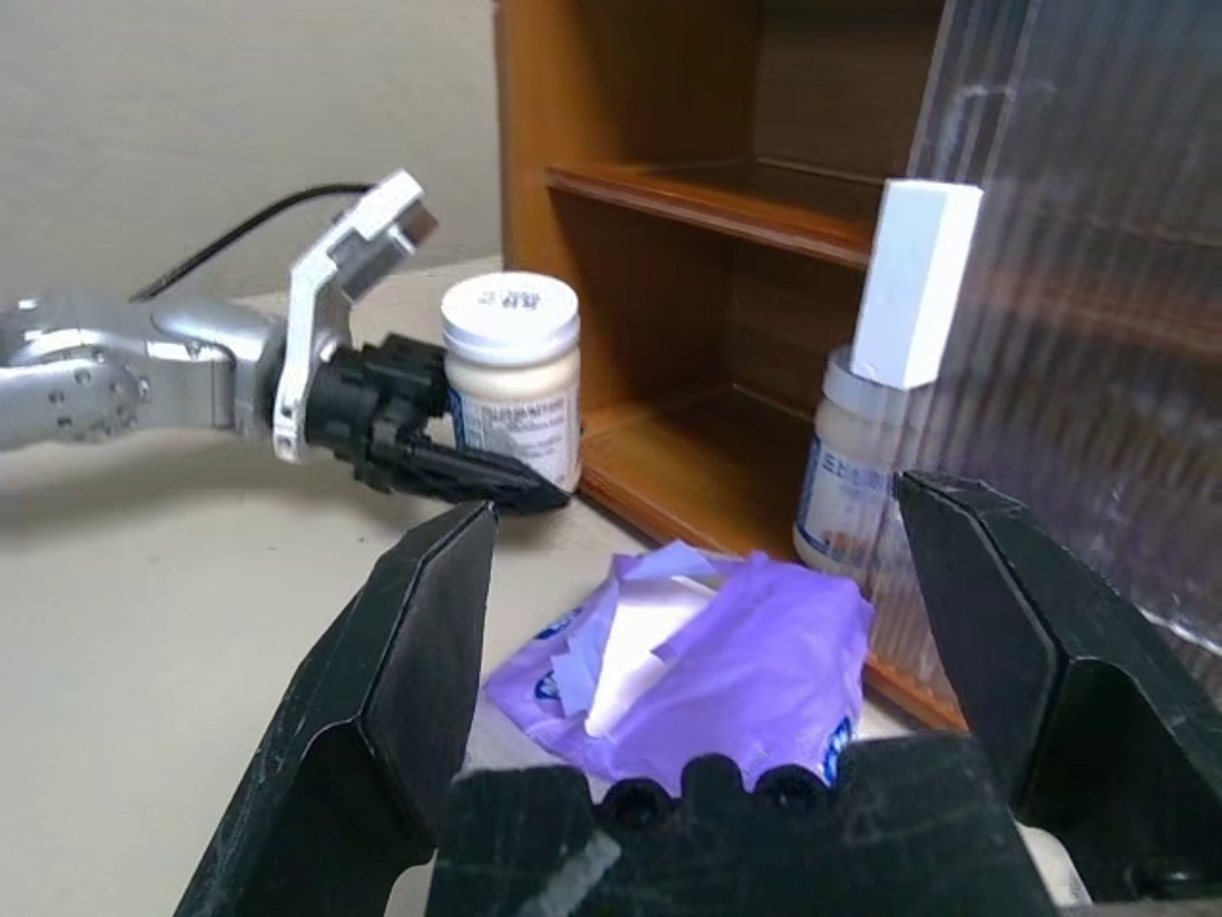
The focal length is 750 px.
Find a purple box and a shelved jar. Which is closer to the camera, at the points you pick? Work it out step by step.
Purple box: pixel (736, 660), depth ~ 20.1 cm
Shelved jar: pixel (850, 480), depth ~ 28.2 cm
Comparison: 20.1 < 28.2
Closer: purple box
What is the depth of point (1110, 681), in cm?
6.5
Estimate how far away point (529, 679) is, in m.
0.205
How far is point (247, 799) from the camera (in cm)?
6.2
